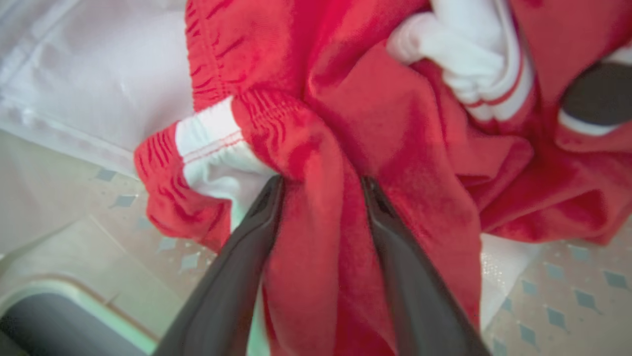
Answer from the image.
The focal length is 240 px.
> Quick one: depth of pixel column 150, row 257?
The distance between the camera and pixel column 150, row 257 comes out to 9 cm.
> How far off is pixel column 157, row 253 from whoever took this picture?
The depth of pixel column 157, row 253 is 9 cm.
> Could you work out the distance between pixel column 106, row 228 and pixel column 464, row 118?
Pixel column 106, row 228 and pixel column 464, row 118 sit about 14 cm from each other.
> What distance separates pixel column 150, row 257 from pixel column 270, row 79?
The segment joining pixel column 150, row 257 and pixel column 270, row 79 has a length of 8 cm.
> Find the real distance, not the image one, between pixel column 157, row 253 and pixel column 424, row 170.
Pixel column 424, row 170 lies at a distance from pixel column 157, row 253 of about 11 cm.
